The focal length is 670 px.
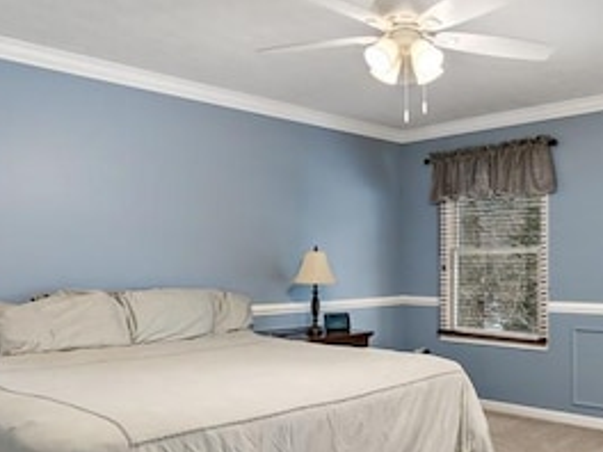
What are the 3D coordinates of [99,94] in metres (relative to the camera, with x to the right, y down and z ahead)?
(-1.11, -0.74, 4.26)

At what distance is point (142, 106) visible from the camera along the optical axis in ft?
14.5

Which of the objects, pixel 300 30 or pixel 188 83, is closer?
pixel 300 30

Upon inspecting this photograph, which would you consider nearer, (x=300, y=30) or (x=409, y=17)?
(x=409, y=17)

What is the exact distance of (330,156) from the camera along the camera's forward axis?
534 cm

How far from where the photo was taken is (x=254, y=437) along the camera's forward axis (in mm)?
2306

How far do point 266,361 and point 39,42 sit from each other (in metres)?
2.08

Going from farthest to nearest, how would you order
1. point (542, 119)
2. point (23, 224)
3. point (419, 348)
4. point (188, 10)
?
point (419, 348) → point (542, 119) → point (23, 224) → point (188, 10)

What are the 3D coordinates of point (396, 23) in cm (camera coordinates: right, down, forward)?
(39, -78, 267)

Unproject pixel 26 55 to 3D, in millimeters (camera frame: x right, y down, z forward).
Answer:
(-1394, -875, 4000)

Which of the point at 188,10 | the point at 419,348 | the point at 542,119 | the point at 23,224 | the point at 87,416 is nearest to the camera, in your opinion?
the point at 87,416

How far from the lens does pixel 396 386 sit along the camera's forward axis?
2822mm

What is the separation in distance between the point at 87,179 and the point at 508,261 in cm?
294

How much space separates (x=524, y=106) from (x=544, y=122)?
191 mm

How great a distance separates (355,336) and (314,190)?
119 cm

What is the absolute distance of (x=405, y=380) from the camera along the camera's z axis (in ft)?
9.48

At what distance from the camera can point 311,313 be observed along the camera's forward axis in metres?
5.08

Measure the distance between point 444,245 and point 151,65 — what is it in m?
2.58

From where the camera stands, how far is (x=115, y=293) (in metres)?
4.10

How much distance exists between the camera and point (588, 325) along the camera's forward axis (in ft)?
14.2

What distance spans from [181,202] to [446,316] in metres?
2.29

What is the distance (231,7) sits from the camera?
127 inches

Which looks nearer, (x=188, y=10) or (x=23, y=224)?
(x=188, y=10)
